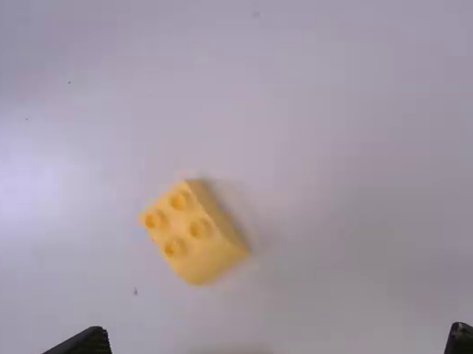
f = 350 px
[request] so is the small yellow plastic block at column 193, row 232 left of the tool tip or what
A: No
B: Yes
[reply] B
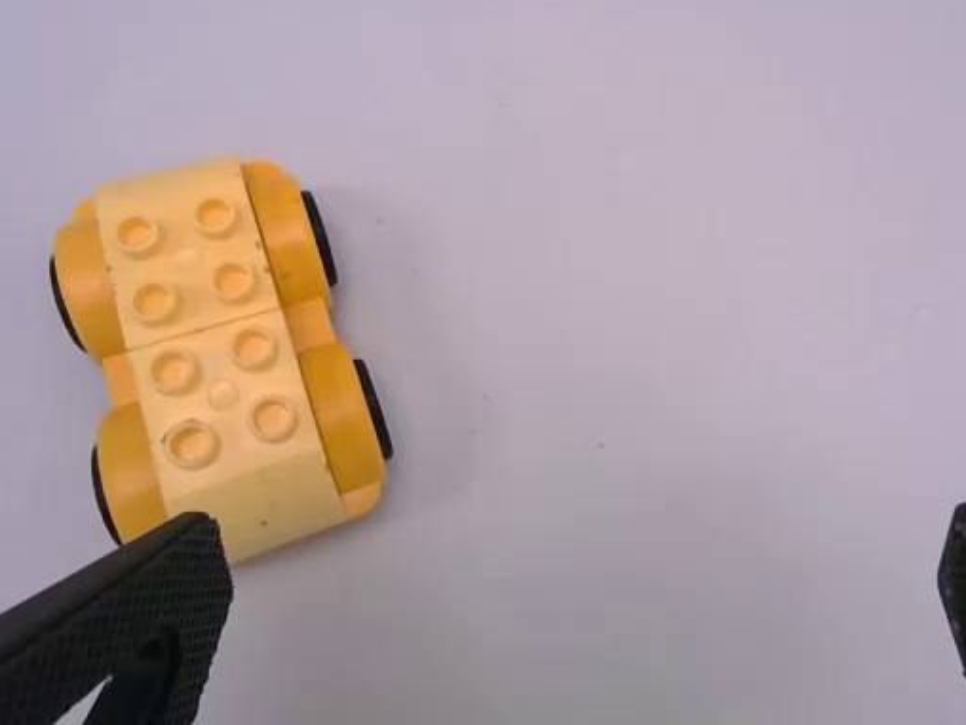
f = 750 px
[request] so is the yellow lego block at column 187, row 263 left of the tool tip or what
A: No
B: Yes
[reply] B
